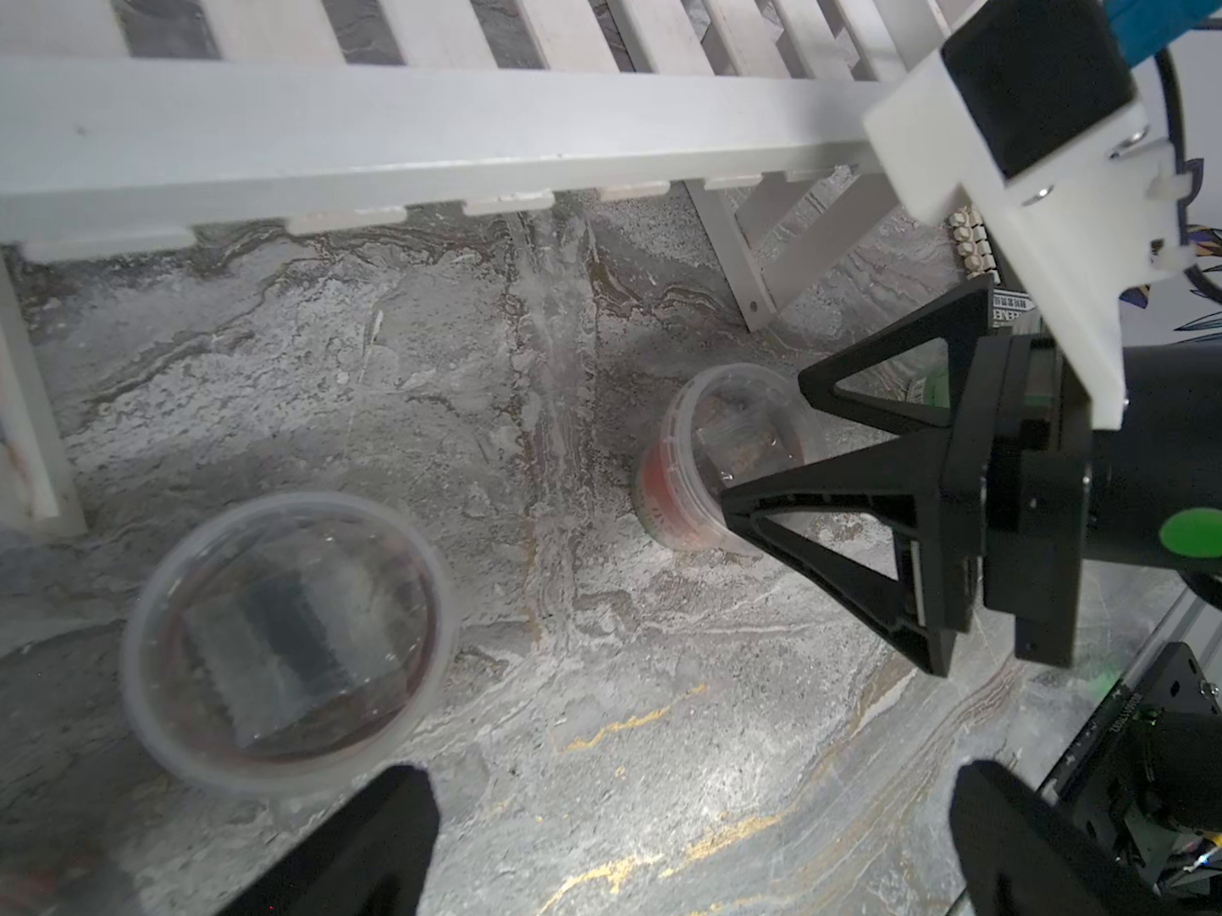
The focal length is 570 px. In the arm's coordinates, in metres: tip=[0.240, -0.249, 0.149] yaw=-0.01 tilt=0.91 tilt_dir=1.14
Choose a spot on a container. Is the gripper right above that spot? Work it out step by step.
Container: at (292, 629)
Going straight down, the gripper lands at: (520, 739)
Gap right in the image ≈ -0.070 m
Gap up in the image ≈ 0.030 m
Image right, in the arm's axes = (cos(yaw), sin(yaw)) = (cos(-0.01), sin(-0.01)) = (1.000, -0.010)
Image up, in the arm's axes = (-sin(yaw), cos(yaw)) = (0.010, 1.000)
Move = gap right * image right + gap up * image up = -0.070 * (1.000, -0.010) + 0.030 * (0.010, 1.000) = (-0.070, 0.031) m
New position = tip + move = (0.240, -0.249) + (-0.070, 0.031) = (0.170, -0.218) m
Distance to move = sqrt((-0.070)^2 + 0.031^2) = 0.077 m
Lined up (within 0.02 m)? 0.077 >= 0.02, so no
